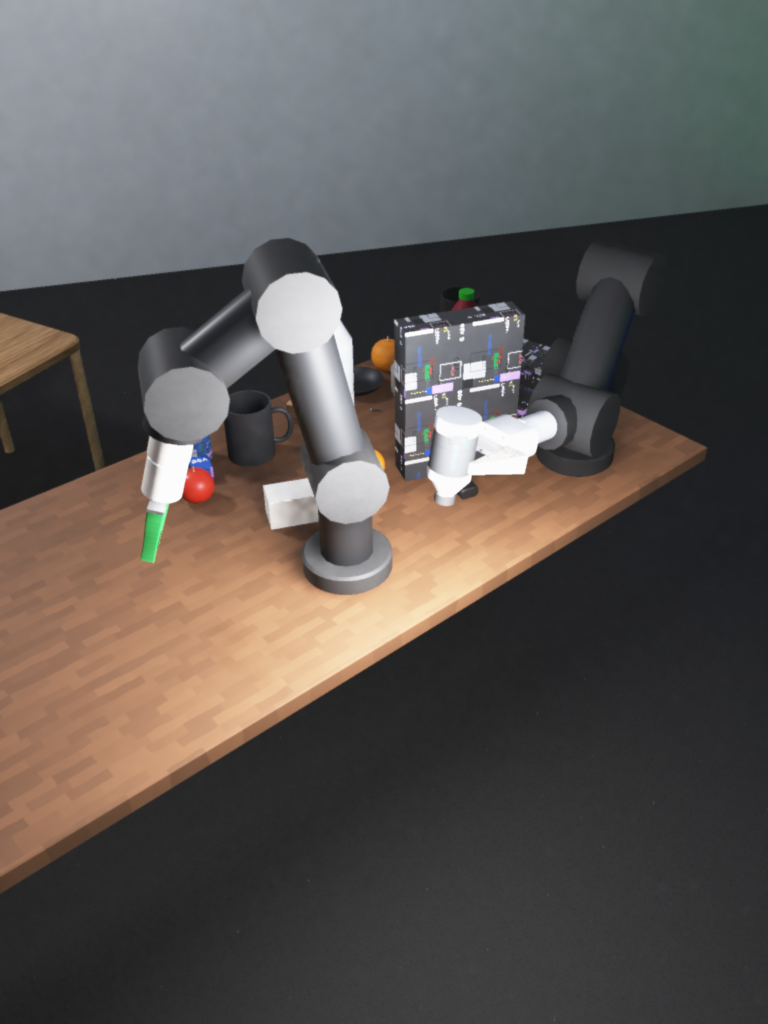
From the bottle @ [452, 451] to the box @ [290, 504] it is 36 cm.
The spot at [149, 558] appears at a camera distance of 138 cm.
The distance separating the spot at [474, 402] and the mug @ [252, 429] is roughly 39 cm.
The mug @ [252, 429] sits 170 cm from the camera.
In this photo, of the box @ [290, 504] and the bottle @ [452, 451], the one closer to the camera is the bottle.
